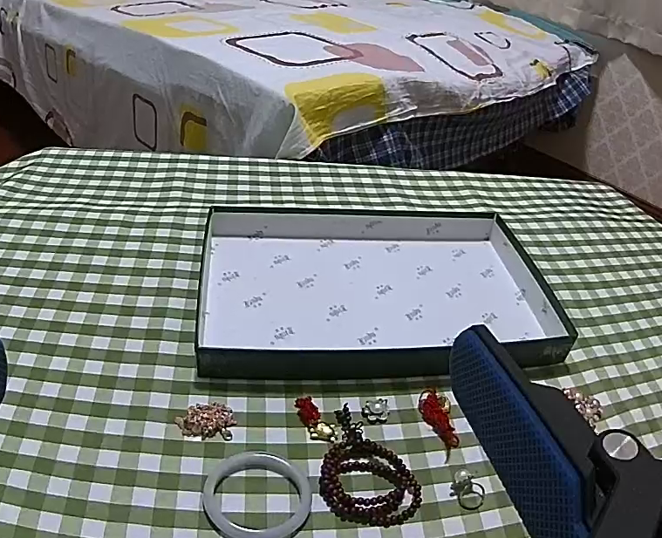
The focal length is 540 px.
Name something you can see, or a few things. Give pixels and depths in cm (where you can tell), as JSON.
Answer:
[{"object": "pale jade bangle", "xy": [258, 497]}, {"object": "bed", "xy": [265, 48], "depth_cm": 95.0}, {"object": "dark bead bracelet", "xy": [371, 481]}, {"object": "ring", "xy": [467, 488]}, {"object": "gold brooch", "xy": [206, 418], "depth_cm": 36.8}, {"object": "shallow dark-green tray", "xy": [383, 366], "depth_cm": 42.3}]

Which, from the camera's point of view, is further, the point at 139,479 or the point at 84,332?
the point at 84,332

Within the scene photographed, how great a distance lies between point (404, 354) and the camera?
415 millimetres

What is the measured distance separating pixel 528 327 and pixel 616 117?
5.238 ft

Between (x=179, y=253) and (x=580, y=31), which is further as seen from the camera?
(x=580, y=31)

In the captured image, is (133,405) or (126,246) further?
(126,246)

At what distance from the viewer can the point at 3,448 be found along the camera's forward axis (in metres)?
0.313

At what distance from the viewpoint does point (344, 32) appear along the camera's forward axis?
1179 mm

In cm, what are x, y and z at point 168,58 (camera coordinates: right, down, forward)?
(-29.9, -39.3, 92.2)

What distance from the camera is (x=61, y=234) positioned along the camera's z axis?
0.525 m

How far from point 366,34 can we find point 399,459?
1.063m

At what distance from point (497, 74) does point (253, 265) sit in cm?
101.6

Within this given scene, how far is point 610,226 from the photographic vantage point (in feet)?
2.273

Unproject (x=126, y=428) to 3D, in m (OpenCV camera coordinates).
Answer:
(-0.140, 0.119, 0.354)

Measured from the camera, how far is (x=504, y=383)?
0.325 ft

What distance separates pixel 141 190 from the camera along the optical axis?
655 millimetres

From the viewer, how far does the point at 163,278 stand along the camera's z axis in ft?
1.629

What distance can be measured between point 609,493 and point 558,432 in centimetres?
1.6
